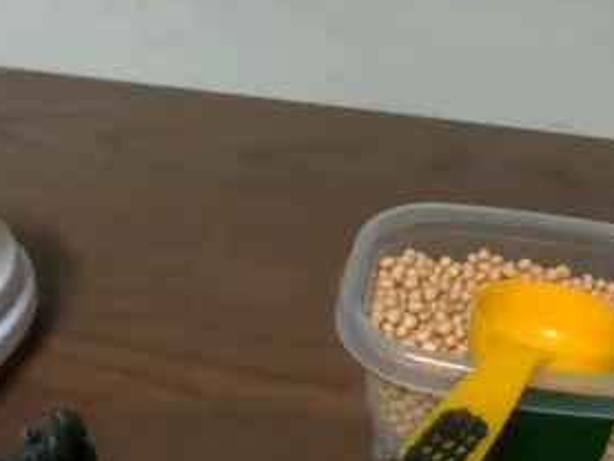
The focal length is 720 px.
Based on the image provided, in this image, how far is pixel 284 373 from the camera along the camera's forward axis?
0.35m

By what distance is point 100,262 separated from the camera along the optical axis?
435 millimetres

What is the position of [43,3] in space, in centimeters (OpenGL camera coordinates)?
(-20.9, 18.5, -63.2)

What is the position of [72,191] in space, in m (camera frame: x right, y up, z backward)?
(-0.149, 0.025, -0.504)

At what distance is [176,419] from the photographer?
0.33m

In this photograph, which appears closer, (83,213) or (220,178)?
(83,213)

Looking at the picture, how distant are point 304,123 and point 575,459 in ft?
1.30

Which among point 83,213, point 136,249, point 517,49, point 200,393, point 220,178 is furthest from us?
point 517,49

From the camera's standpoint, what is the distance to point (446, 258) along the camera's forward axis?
1.118ft

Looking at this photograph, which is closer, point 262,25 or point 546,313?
point 546,313

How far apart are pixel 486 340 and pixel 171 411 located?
0.491 feet

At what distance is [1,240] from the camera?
38.5 centimetres

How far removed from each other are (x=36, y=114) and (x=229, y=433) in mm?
374

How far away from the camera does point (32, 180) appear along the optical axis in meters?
0.52

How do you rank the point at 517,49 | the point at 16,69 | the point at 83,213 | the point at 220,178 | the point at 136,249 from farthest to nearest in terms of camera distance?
the point at 16,69, the point at 517,49, the point at 220,178, the point at 83,213, the point at 136,249

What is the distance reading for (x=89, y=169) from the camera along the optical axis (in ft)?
1.74

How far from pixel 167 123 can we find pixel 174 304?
235mm

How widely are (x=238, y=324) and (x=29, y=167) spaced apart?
0.755 ft

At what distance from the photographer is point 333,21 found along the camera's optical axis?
0.59m

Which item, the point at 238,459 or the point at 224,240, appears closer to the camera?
the point at 238,459

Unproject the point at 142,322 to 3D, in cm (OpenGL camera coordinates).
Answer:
(-8.1, -4.7, -39.0)

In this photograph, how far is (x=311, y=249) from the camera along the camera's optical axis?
0.45 m

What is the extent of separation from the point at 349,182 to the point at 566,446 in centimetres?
29.0
